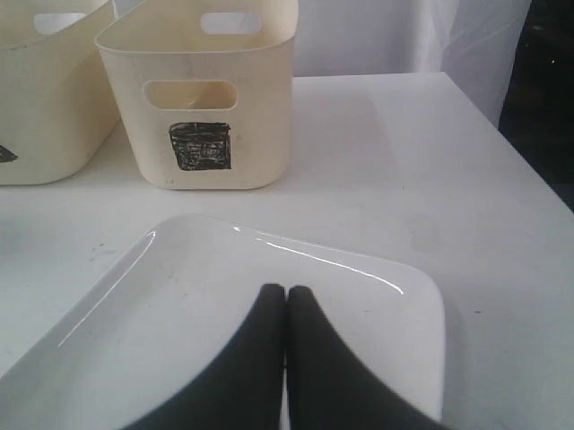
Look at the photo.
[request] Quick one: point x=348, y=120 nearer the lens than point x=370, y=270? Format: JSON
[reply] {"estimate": false}
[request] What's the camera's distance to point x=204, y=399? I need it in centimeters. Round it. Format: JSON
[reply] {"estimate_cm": 7}
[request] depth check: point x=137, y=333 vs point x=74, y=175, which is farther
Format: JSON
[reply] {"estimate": "point x=74, y=175"}
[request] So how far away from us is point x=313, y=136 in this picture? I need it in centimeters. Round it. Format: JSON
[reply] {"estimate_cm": 57}
